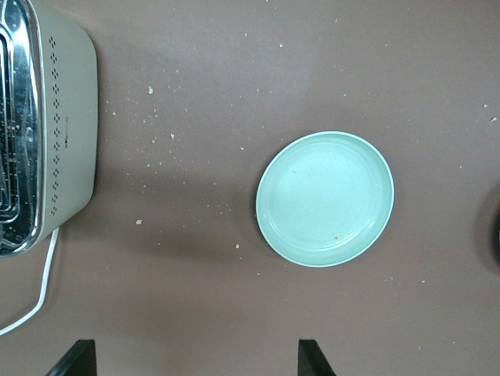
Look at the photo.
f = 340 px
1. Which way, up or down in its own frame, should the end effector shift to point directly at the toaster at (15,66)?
Up
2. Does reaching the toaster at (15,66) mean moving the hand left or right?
Left
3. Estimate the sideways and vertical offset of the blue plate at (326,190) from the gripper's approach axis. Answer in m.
Right: 0.164 m and up: 0.071 m
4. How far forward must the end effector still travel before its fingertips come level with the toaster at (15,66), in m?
0.126 m
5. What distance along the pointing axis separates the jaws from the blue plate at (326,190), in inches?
13.5 in
